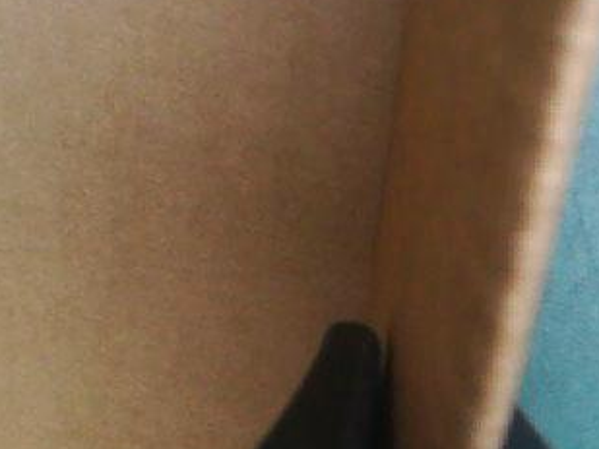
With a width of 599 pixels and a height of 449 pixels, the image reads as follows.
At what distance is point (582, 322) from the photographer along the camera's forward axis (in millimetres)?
222

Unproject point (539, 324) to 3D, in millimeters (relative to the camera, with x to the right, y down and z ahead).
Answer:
(56, 23, 223)

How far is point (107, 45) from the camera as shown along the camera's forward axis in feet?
0.709

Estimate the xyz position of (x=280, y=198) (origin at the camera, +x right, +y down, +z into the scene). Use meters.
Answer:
(-0.004, -0.006, 0.216)

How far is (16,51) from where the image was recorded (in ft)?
0.718

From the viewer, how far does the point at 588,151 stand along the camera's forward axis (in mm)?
215

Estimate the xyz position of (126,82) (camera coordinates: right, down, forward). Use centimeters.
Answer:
(-3.8, -3.2, 21.7)

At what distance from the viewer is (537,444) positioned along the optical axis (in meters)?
0.091

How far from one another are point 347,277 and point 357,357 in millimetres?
107

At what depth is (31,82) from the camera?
0.720 feet

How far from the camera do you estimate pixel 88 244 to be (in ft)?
0.731

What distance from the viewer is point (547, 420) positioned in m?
0.227

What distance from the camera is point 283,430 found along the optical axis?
95mm
